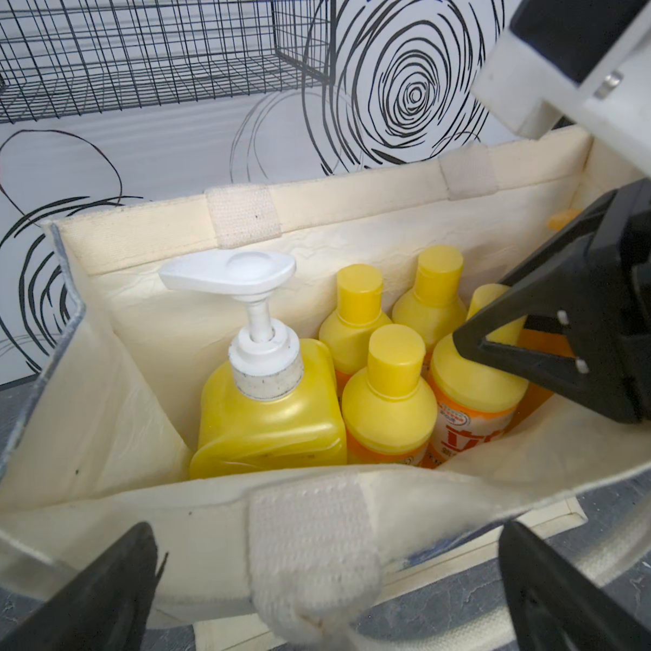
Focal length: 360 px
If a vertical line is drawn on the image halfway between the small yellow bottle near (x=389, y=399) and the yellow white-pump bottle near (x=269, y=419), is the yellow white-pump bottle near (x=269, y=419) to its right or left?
Left.
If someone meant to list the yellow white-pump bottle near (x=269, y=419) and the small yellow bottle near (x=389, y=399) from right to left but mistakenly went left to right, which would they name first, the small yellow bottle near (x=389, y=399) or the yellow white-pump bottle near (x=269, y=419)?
The yellow white-pump bottle.
